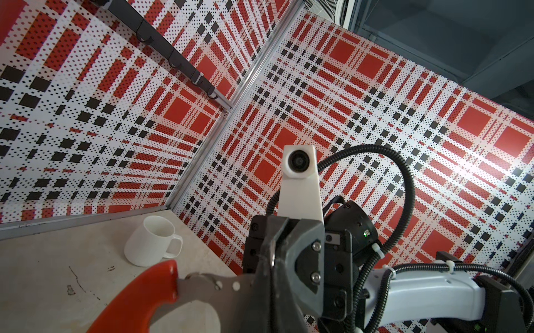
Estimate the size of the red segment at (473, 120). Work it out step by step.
Physical size ~ 6.9 cm
Endpoints: (468, 131), (479, 111)
Size in the image = sqrt((479 - 468)**2 + (131 - 111)**2) = 23 px
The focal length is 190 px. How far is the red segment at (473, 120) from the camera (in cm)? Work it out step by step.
Depth = focal length * physical size / size in the image = 190 * 6.9 / 23 = 57.0 cm
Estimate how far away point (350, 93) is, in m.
0.684
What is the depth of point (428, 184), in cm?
60.9
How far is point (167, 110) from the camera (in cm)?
54.7
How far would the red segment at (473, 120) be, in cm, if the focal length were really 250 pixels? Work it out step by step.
Depth = focal length * physical size / size in the image = 250 * 6.9 / 23 = 75.0 cm
